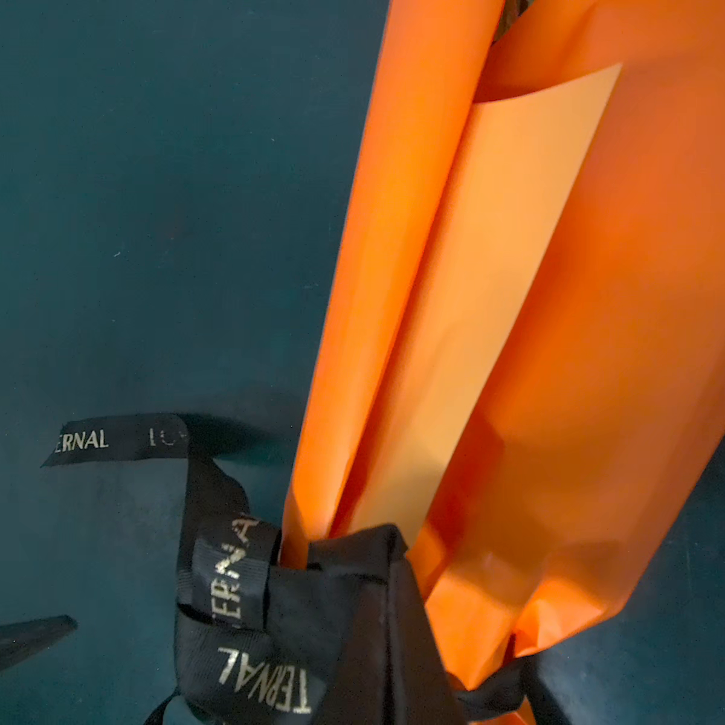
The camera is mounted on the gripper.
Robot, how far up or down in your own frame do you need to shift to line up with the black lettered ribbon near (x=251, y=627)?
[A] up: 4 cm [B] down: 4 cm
[B] down: 4 cm
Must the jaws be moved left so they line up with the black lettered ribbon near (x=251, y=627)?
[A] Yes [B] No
[A] Yes
